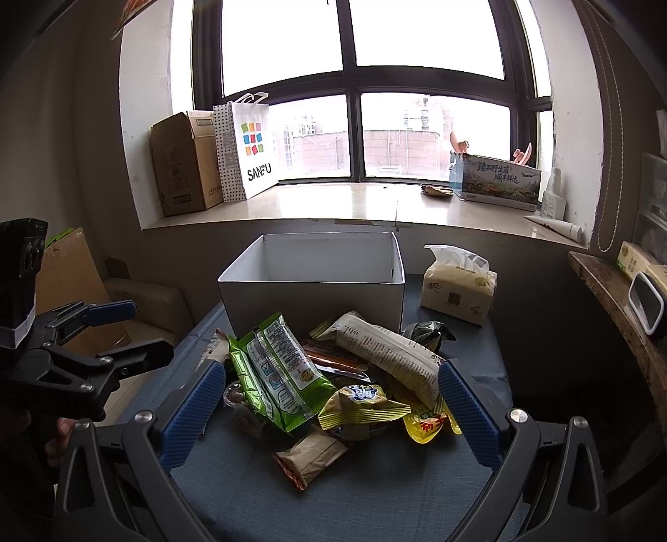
Of point (x=288, y=398) and point (x=308, y=352), the one farther from the camera is point (x=308, y=352).
Point (x=285, y=491) appears at a camera distance of 21.6 cm.
In camera coordinates, point (x=424, y=144) has a depth of 90.3 cm.
The range from the camera to point (x=224, y=292) is 39.3 cm.
The real-world distance between point (x=288, y=398) and point (x=285, y=491) is approximately 11.5 cm.
